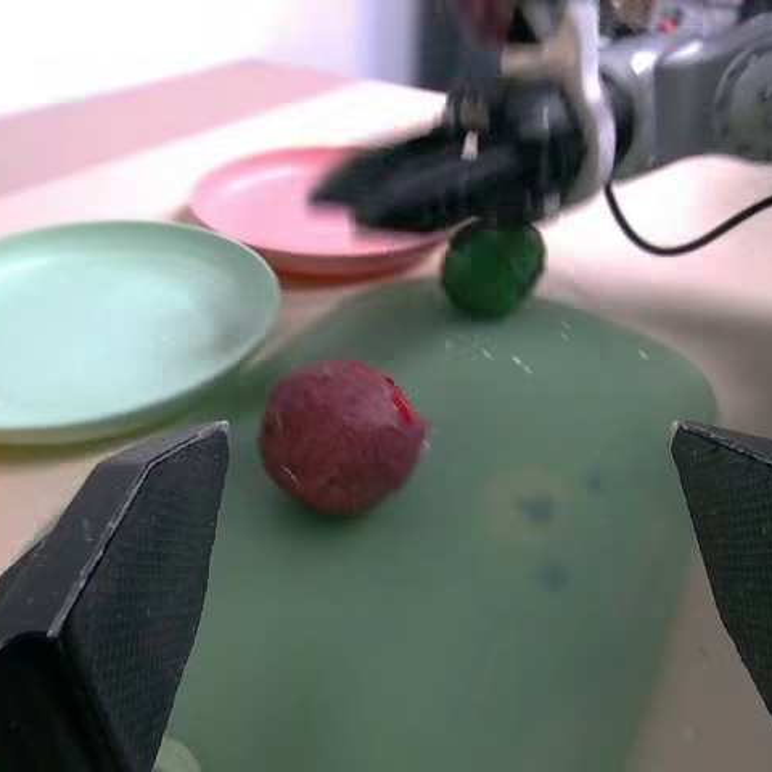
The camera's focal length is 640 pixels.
The depth of the red ball at (341, 438) is 22 cm.
In reality, the red ball at (341, 438) is 6 cm wide.
